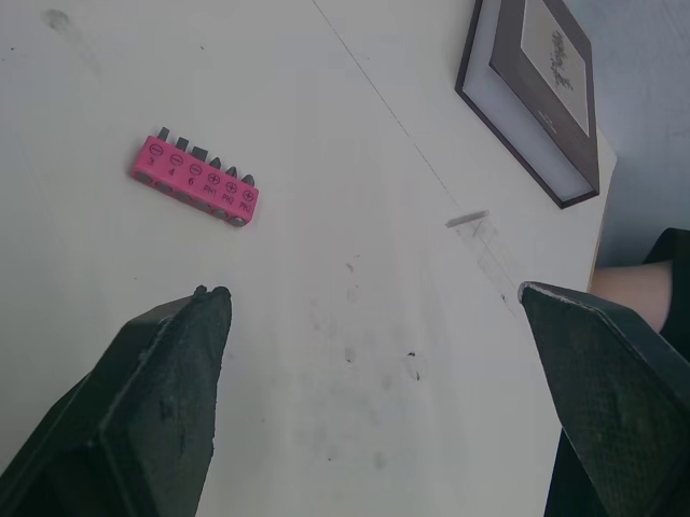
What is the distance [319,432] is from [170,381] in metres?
0.11

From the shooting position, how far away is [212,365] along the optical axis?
8.9cm

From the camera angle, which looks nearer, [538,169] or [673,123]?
[538,169]

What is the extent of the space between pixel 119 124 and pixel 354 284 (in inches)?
4.54

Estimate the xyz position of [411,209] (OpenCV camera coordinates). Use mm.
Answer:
(38, -29, 246)

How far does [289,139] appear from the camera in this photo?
20.2cm

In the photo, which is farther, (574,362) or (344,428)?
(344,428)

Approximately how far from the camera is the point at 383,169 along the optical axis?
0.24 m

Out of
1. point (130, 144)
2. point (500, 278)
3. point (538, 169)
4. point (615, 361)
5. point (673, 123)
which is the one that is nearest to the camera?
point (615, 361)

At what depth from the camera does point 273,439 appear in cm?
14.9

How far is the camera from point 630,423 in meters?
0.06

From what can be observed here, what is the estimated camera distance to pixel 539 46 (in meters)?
0.41

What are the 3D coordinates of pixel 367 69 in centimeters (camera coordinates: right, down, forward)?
(1.3, -12.1, 26.7)

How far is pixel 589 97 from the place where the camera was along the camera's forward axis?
465 mm

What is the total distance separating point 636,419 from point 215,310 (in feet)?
0.26

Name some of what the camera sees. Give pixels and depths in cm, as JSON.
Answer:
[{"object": "pink bit strip", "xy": [197, 179], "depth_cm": 15.9}]

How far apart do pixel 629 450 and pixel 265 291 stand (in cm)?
12.8

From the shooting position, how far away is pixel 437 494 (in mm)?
186
